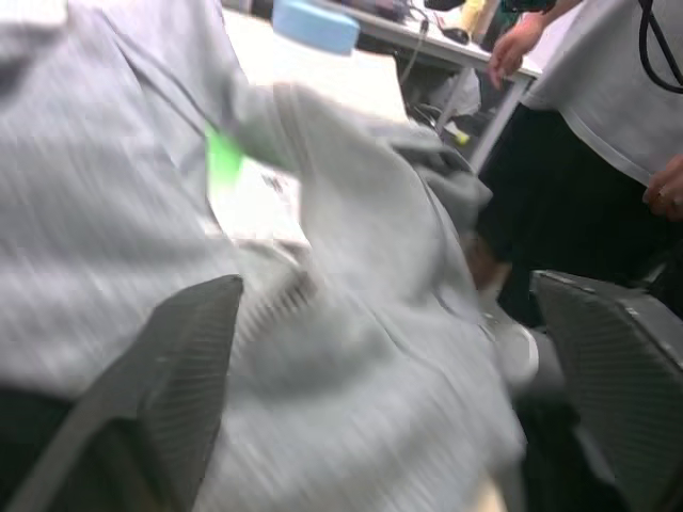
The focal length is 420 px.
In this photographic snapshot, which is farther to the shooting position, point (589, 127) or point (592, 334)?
point (589, 127)

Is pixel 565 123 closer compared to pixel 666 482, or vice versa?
pixel 666 482

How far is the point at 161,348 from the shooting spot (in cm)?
6.4

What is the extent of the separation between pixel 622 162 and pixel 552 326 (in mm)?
840

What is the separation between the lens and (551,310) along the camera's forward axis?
0.308 feet

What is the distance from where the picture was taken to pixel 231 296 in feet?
0.301

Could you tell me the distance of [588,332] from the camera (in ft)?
0.258

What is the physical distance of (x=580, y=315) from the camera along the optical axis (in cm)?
8.2

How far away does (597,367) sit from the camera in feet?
0.248

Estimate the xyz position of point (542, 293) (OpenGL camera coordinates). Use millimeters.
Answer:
(47, -8, -98)

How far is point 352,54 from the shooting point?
2.058ft

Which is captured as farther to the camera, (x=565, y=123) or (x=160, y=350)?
(x=565, y=123)

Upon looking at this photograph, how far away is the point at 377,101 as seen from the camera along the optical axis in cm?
50.6

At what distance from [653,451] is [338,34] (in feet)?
2.213

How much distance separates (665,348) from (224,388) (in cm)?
7.8

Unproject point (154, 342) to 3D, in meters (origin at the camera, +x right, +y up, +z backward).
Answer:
(-0.029, -0.013, -0.066)

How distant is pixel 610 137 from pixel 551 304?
0.847 meters

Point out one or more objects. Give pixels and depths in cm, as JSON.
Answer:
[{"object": "person", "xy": [609, 97], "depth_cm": 75.6}]
